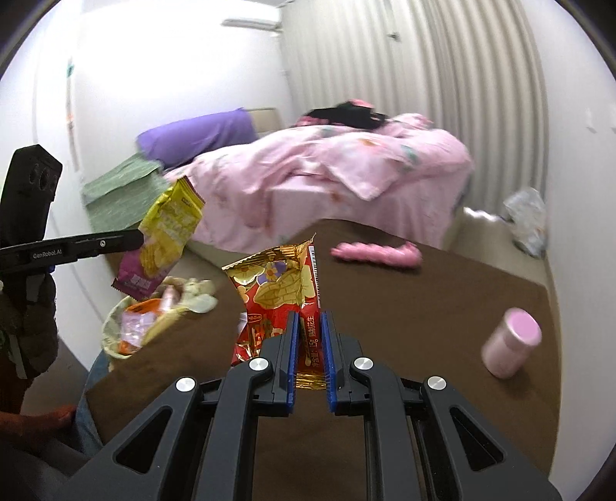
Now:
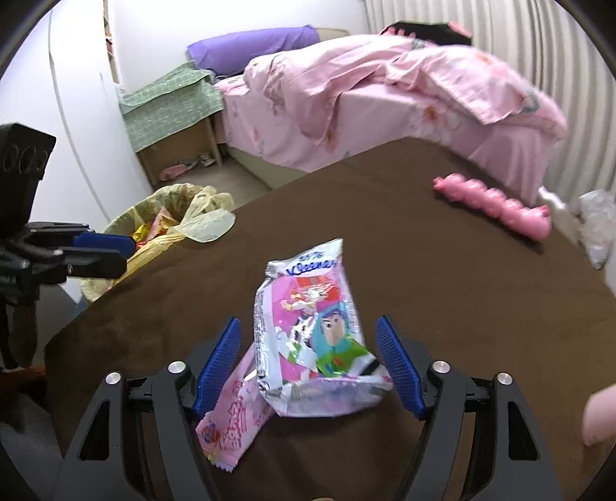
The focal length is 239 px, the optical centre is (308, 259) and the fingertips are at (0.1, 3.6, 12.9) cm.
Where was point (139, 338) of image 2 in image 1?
[176, 369]
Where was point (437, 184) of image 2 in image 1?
[334, 252]
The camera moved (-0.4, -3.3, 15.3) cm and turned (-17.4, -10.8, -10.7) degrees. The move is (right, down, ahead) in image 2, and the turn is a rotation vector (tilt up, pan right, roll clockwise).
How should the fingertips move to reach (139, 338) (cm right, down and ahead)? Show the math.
Same point in image 1: (176, 369)
Lens distortion: significant, but it mostly cancels in the depth
With the camera's turn undone = (176, 369) rotated by (17.4, 10.8, 10.7) degrees = (228, 267)
Shift in x = 228 − 139 = 89 px
Pixels from centre = 228 − 308 = -80 px
Depth = (focal length × move right − pixels from centre × move ahead) / shift = (239 × (-0.4) − (-80) × 15.3) / 89 = (-95.6 − (-1224)) / 89 = 1128.4 / 89 = 12.7 cm
Right of the camera ≈ -11.6 cm
Down from the camera ≈ 5.4 cm
Offset = (right, down, depth) − fingertips = (-11.6, 5.4, 12.7) − (0.1, 3.6, 12.9) = (-11.7, 1.8, -0.2) cm
Between the fingers? no
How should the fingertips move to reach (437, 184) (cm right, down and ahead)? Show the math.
Same point in image 1: (334, 252)
Lens distortion: too large to triangulate
Estimated depth ≈ 21.5 cm
Right of the camera ≈ 13.5 cm
Down from the camera ≈ -7.9 cm
Offset = (right, down, depth) − fingertips = (13.5, -7.9, 21.5) − (0.1, 3.6, 12.9) = (13.4, -11.5, 8.6) cm
Between the fingers? no
